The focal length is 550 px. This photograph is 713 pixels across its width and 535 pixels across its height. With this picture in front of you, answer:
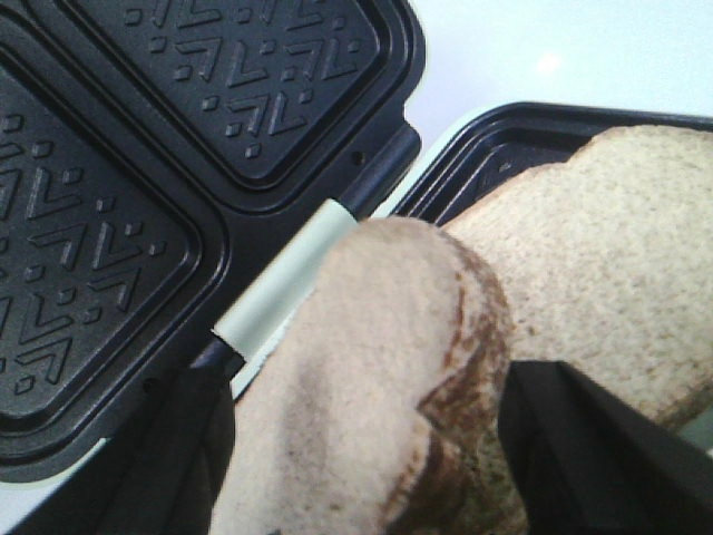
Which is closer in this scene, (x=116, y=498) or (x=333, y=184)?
(x=116, y=498)

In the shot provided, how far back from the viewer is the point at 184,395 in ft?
0.337

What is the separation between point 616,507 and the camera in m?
0.071

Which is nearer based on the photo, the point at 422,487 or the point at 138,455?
the point at 138,455

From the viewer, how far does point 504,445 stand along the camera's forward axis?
4.15 inches

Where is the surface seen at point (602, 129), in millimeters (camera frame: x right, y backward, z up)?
(95, -212, 48)

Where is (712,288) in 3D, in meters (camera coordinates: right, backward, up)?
(0.089, -0.138, -0.008)

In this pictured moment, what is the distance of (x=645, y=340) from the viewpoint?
139mm

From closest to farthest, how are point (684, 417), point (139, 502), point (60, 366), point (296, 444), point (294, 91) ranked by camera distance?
point (139, 502)
point (684, 417)
point (296, 444)
point (60, 366)
point (294, 91)

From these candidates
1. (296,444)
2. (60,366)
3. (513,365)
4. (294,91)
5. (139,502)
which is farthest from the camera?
(294,91)

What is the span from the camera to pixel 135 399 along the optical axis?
21.4 cm

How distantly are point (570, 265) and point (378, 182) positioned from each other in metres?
0.107

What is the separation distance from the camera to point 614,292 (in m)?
0.153

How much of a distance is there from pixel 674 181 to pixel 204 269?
0.167 metres

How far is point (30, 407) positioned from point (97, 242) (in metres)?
0.063

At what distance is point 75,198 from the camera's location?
0.192 metres

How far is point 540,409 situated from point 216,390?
0.191ft

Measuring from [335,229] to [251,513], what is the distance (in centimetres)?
12.4

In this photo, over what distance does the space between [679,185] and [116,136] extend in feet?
0.601

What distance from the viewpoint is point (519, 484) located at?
0.318 feet

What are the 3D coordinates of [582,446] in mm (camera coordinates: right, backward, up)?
(34, -82, -29)

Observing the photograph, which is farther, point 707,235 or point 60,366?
point 60,366

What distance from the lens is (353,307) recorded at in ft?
0.536
